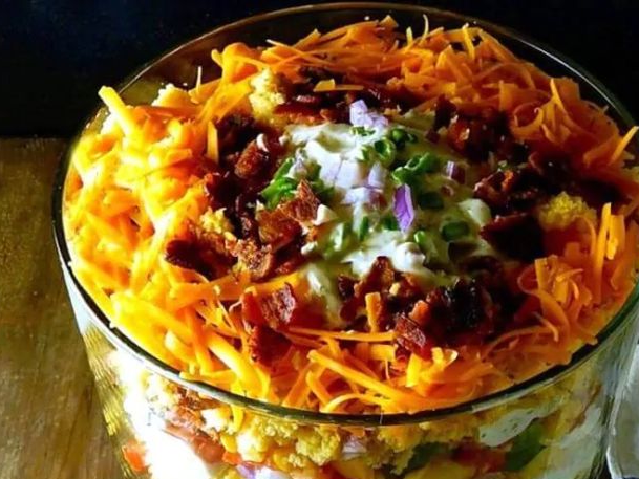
The span of the white creamy dressing at (374, 204) from edge to edge is 8 centimetres.
The range from the camera to the diced red onion at (404, 208) is 71 centimetres.
